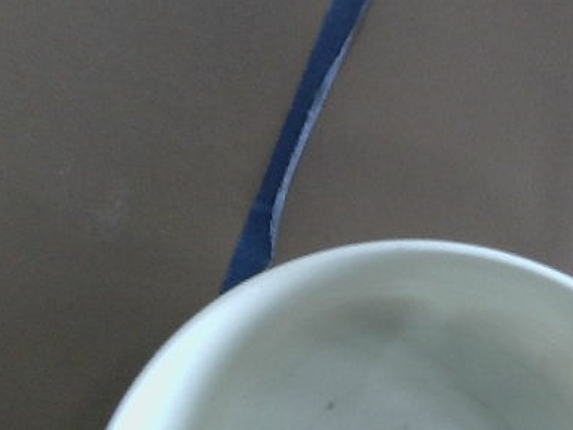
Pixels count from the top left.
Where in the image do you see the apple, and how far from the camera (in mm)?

not in frame

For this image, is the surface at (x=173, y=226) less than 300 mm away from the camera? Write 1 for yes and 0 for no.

1

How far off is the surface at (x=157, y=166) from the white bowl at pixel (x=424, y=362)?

84 mm

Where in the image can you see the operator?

no operator in view

